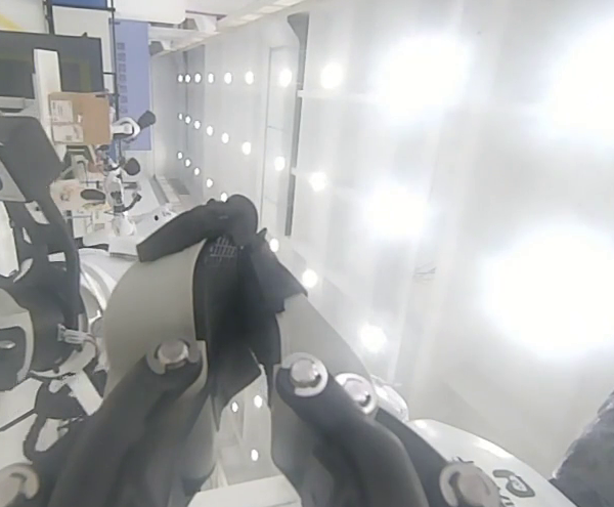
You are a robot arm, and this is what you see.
[request] How far does point (472, 263) lie from the point of view of this shot?
[reply] It's 4.66 metres away.
[request] Is point (334, 98) less than 3 metres out from the lens?
[reply] no
[request] Need to know the nearer one: point (390, 331) or point (33, 213).
[reply] Point (33, 213) sits closer.
[request] how far away is point (566, 45) from the camera in this shot
[reply] Roughly 3.98 metres from the viewpoint.
[request] How far off is point (182, 14) from whoever took this picture?
[reply] Roughly 5.99 metres.
